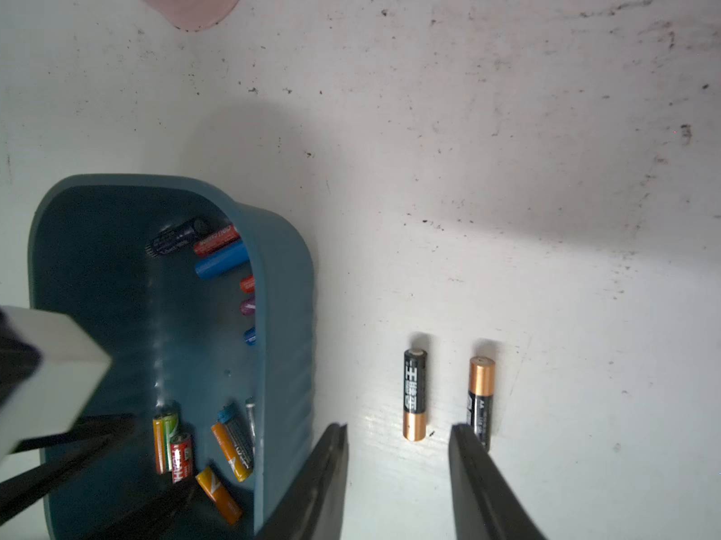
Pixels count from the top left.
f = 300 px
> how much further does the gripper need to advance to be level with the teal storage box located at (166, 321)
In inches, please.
The teal storage box located at (166, 321) is 5.0 inches ahead.
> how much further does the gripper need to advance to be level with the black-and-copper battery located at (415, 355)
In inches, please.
The black-and-copper battery located at (415, 355) is 2.9 inches ahead.
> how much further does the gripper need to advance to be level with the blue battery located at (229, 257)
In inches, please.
The blue battery located at (229, 257) is 4.6 inches ahead.
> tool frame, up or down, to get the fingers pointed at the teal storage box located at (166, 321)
To aim directly at the teal storage box located at (166, 321), the end effector must shift, in its own frame, down.
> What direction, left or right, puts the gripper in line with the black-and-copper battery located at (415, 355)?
Right, judging by the image.
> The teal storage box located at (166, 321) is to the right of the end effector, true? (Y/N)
N
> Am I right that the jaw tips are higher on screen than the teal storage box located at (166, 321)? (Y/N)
N.
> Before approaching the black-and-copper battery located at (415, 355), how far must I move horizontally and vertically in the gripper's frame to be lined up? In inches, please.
In gripper coordinates, pointing the fingers straight at the black-and-copper battery located at (415, 355) calls for a shift of 0.5 inches to the right and 1.2 inches down.
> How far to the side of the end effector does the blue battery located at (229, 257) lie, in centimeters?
Should be 10.7 centimeters to the left.
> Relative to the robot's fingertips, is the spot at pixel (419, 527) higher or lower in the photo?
In the photo, the spot at pixel (419, 527) appears lower than the robot's fingertips.
